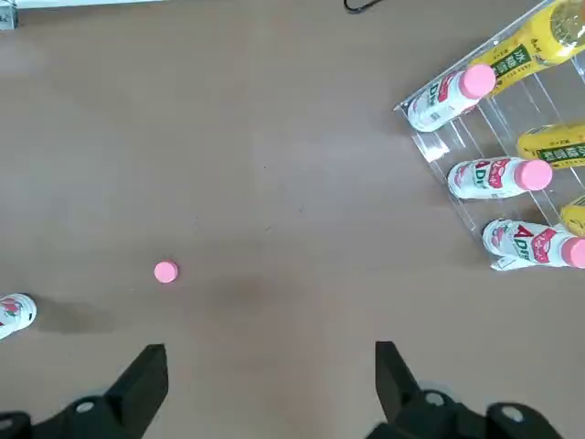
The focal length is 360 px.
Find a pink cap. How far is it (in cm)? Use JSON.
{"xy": [478, 80], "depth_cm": 43.1}
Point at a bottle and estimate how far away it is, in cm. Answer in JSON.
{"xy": [458, 91], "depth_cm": 44.9}
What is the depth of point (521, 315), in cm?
65.3
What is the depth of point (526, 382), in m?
0.66
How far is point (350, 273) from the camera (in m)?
0.65
